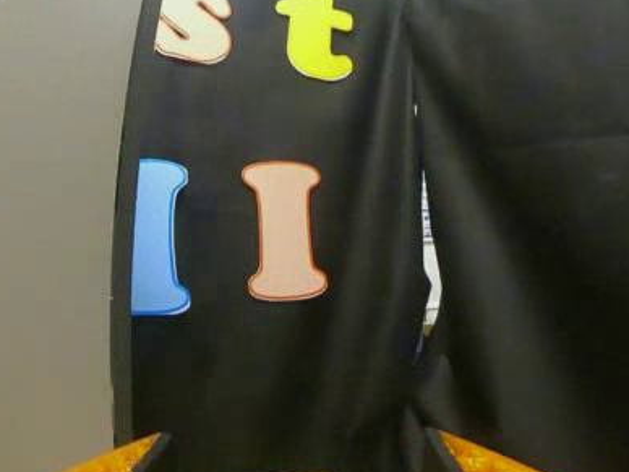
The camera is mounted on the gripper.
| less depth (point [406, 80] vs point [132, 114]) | Point [132, 114] |
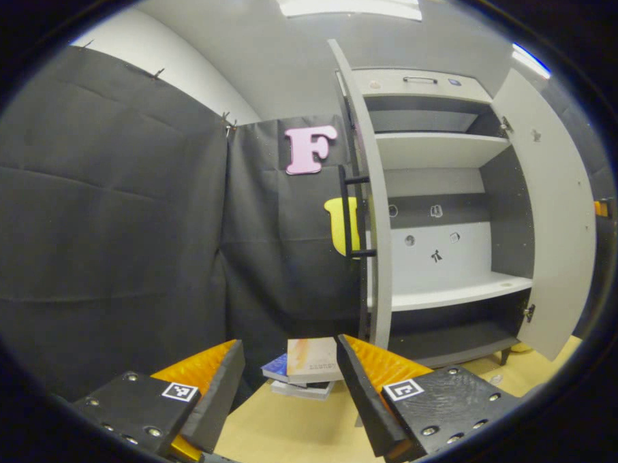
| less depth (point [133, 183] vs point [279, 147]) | Point [133, 183] |
